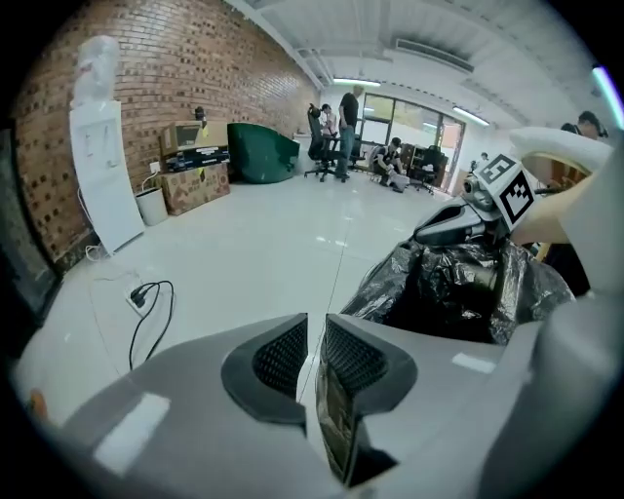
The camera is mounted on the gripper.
(1) Which is the more distant of the spot at [183, 169] and the spot at [370, 199]?
Solution: spot at [370, 199]
(2) What's the camera's distance to the spot at [334, 225]? Measure in cm. No need to be exact. Number only.
Solution: 92
(3) From where this photo was taken, how far away is the spot at [225, 170]? Measure in cm. No need to be exact. Number only.
Solution: 120
(4) Say the depth of the spot at [428, 156]. Measure in cm. No need to be exact. Number only.
Solution: 286
(5) From where this photo was taken, how far away is the spot at [188, 176]? Measure in cm. No need to be exact. Number only.
Solution: 87
(6) What depth would a depth sensor at the camera report for the spot at [194, 157]? Measure in cm. No need to be exact. Number only.
Solution: 87
